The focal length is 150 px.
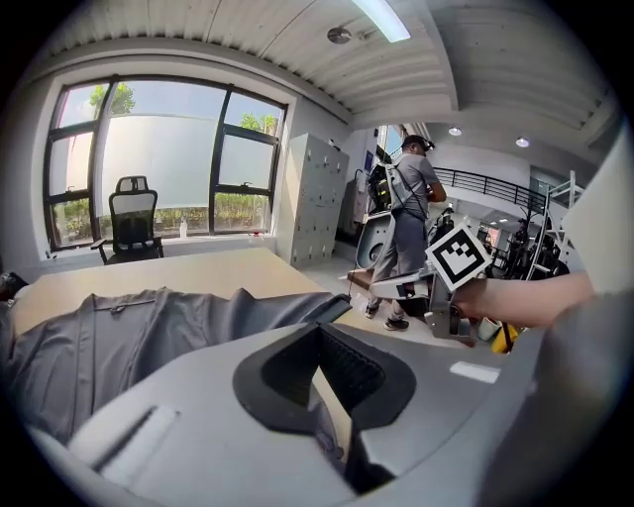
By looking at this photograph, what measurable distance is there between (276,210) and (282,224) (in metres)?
0.286

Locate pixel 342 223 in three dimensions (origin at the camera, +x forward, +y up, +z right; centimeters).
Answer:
(298.7, 56.8, 57.3)

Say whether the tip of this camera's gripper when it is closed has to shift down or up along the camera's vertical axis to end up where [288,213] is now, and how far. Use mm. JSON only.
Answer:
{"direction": "up", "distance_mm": 564}

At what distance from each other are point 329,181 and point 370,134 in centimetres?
226.3

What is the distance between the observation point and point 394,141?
407.5 centimetres

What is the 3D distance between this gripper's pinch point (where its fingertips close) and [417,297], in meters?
0.174

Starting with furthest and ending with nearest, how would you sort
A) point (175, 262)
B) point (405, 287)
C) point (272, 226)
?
point (272, 226), point (175, 262), point (405, 287)

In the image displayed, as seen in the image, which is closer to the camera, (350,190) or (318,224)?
(318,224)

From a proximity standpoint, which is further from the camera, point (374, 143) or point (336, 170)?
point (374, 143)

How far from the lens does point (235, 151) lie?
1723 millimetres

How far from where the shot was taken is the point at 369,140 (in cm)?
290.1

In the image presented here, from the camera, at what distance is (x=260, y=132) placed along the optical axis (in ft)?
5.861

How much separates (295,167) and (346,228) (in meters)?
1.609

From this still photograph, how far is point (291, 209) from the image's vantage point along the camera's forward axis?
192.1cm

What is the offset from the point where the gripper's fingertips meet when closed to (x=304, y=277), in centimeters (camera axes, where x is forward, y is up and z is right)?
(35.9, -3.2, -3.8)

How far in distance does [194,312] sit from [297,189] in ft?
5.905

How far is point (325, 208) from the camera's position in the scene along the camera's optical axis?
215.6 cm

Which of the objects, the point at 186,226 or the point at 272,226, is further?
the point at 272,226

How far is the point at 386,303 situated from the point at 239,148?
9.312 feet

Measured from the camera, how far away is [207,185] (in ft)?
5.499

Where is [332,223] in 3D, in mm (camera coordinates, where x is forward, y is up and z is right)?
(2363, 447, 292)

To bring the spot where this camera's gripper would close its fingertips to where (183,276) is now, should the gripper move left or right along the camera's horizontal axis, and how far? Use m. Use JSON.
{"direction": "left", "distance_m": 0.372}

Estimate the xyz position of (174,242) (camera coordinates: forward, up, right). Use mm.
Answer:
(1411, 107, -1674)

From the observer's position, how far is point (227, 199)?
192.1 cm

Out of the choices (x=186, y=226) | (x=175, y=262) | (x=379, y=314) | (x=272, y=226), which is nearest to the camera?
(x=175, y=262)

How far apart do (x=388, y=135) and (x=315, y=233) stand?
4436 millimetres

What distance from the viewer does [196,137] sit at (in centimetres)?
133.7
